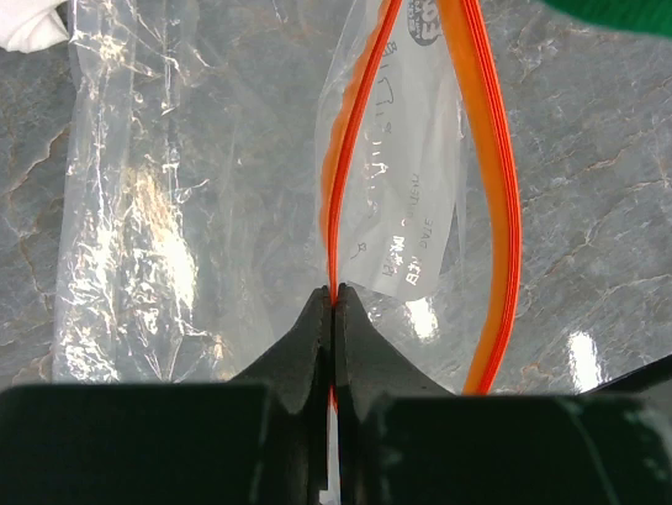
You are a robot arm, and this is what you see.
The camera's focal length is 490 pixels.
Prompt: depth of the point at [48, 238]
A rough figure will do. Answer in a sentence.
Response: In this image, the depth of the point at [48, 238] is roughly 26 centimetres.

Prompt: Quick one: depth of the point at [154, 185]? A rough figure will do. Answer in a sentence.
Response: In camera coordinates, the point at [154, 185] has a depth of 26 centimetres.

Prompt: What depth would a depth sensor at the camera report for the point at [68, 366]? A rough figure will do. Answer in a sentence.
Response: The point at [68, 366] is at a depth of 28 centimetres.

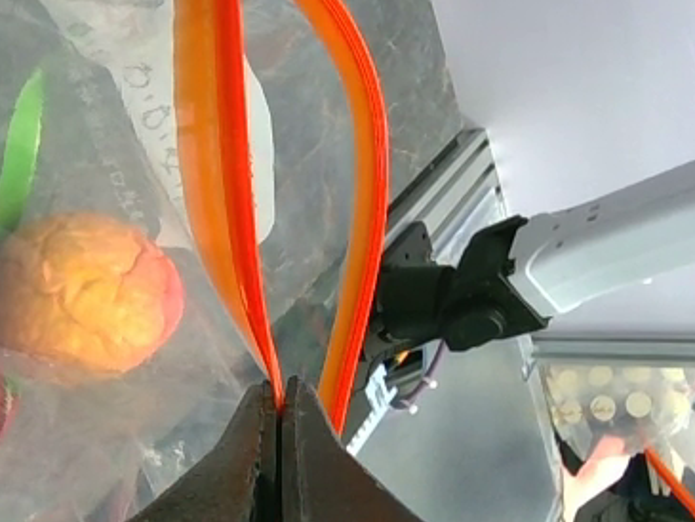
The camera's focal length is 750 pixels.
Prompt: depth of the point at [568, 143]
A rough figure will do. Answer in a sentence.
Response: In this image, the depth of the point at [568, 143] is roughly 84 centimetres.

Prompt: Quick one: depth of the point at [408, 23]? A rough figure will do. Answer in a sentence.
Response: In camera coordinates, the point at [408, 23] has a depth of 74 centimetres.

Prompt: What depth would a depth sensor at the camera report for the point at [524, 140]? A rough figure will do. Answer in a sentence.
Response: The point at [524, 140] is at a depth of 87 centimetres.

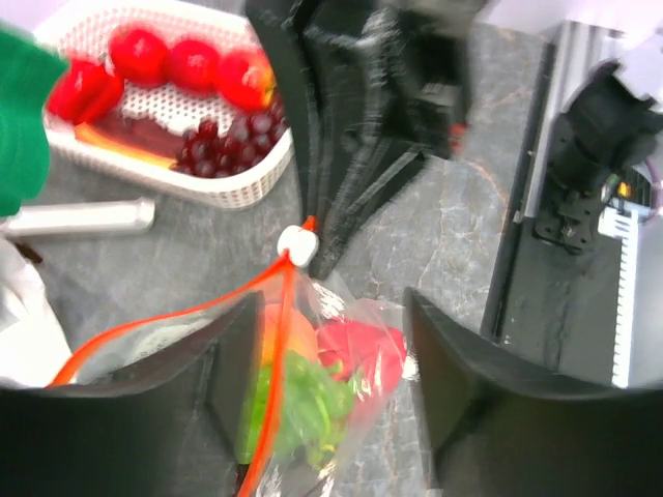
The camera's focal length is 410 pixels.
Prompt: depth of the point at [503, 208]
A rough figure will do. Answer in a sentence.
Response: In this image, the depth of the point at [503, 208] is roughly 49 centimetres.

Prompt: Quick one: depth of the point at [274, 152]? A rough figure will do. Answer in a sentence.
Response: In camera coordinates, the point at [274, 152] has a depth of 41 centimetres.

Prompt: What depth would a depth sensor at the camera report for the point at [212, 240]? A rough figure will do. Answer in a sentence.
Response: The point at [212, 240] is at a depth of 47 centimetres.

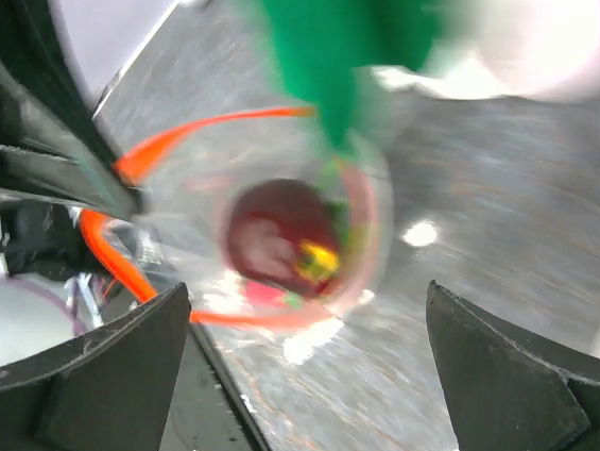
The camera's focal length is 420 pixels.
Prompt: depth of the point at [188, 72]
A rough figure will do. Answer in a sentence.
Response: In this image, the depth of the point at [188, 72] is roughly 57 centimetres.

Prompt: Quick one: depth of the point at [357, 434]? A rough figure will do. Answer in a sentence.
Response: In camera coordinates, the point at [357, 434] has a depth of 37 centimetres.

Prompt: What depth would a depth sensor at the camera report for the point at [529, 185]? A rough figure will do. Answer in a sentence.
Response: The point at [529, 185] is at a depth of 34 centimetres.

